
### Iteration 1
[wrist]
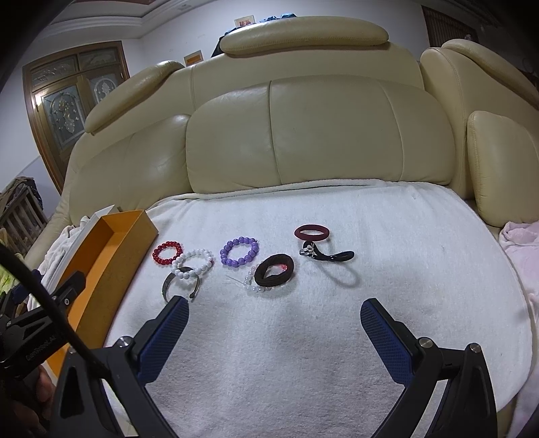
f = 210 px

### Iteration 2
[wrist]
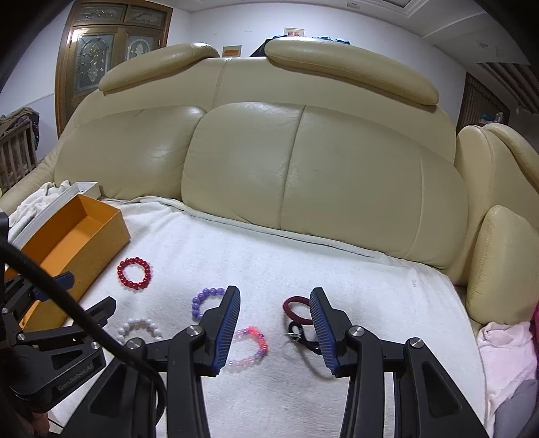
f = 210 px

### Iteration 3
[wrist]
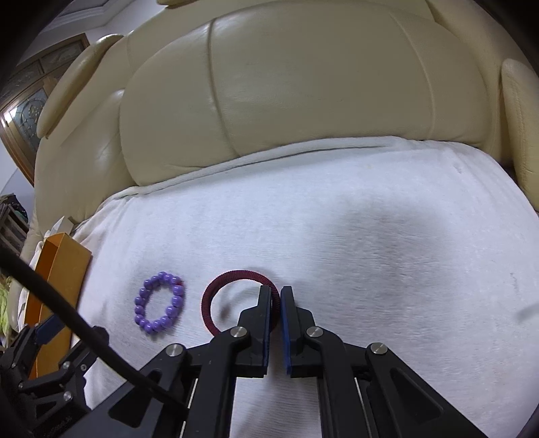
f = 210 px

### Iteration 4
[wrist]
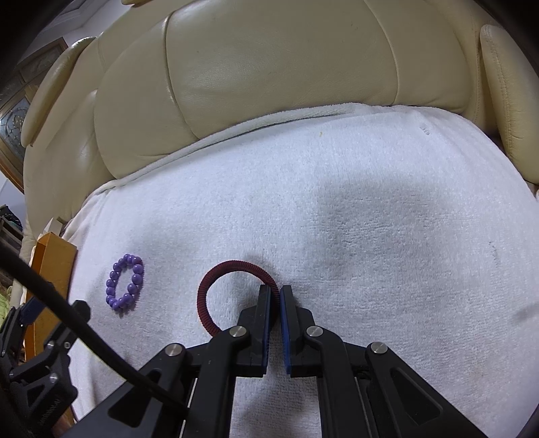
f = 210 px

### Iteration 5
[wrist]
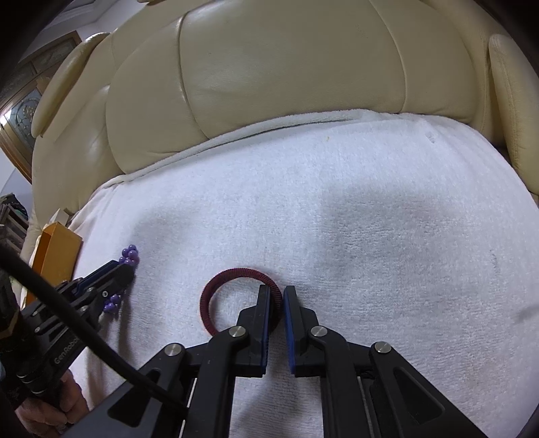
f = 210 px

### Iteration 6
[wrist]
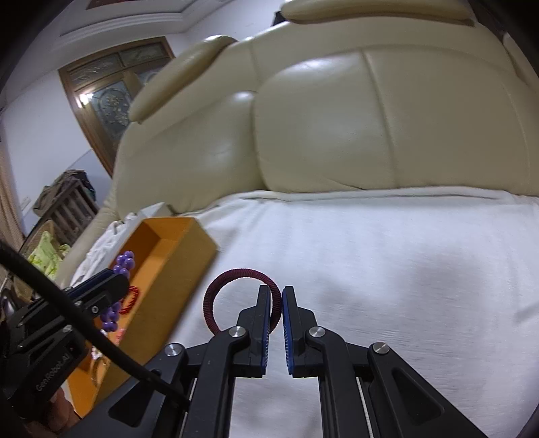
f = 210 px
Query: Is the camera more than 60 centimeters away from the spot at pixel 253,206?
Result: No
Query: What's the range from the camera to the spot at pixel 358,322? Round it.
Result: Depth: 15 centimeters.
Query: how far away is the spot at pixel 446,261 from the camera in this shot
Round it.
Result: Close to 15 centimeters.
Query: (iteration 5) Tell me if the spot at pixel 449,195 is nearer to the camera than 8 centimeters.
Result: No
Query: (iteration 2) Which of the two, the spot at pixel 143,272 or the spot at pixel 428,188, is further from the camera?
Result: That would be the spot at pixel 428,188.
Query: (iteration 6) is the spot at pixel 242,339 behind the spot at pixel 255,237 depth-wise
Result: No
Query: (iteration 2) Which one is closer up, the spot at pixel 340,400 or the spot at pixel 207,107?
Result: The spot at pixel 340,400 is closer.
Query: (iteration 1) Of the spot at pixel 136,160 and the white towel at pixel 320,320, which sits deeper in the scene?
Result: The spot at pixel 136,160 is deeper.
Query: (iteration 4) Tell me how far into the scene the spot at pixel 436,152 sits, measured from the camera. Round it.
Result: The camera is 13 centimeters from the spot at pixel 436,152.
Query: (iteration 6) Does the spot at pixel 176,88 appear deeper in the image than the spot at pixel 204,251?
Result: Yes
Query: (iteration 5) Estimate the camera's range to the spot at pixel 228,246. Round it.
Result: Approximately 15 centimeters.
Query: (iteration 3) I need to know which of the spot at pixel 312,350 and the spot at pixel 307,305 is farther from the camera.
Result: My answer is the spot at pixel 307,305.
